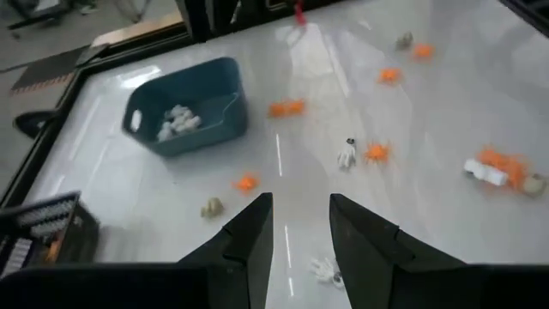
Prompt: Would the horizontal pixel coordinate of the centre be larger than that of the orange spider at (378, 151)?
Response: no

Prompt: Fill the blank with right or left so the sentence is incorrect for the camera view: 'The gripper is not to the ___ of the orange spider.'
Response: left

